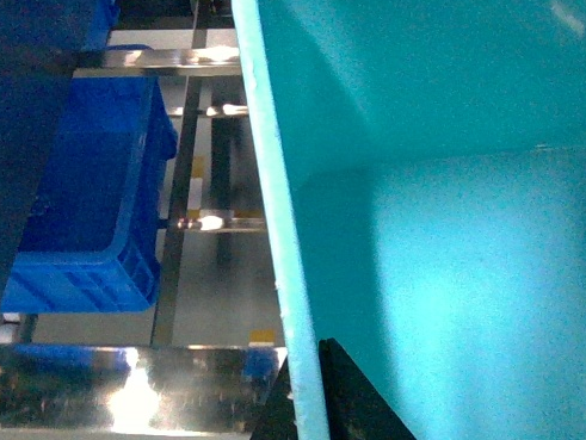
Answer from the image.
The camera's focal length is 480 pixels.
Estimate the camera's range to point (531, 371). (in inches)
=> In camera coordinates, point (531, 371) has a depth of 6.1 inches.
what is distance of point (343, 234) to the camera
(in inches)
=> Point (343, 234) lies at roughly 6.6 inches from the camera.
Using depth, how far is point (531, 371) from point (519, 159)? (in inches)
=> The direct distance between point (531, 371) and point (519, 159) works out to 3.0 inches.
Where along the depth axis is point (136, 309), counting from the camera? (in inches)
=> The photo places point (136, 309) at a depth of 23.2 inches.
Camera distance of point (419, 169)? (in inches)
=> The camera sees point (419, 169) at a depth of 7.0 inches.
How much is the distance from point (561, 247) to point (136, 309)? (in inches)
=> Point (136, 309) lies at a distance from point (561, 247) of about 20.4 inches.
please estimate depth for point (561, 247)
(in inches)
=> The distance between the lens and point (561, 247) is 6.7 inches.
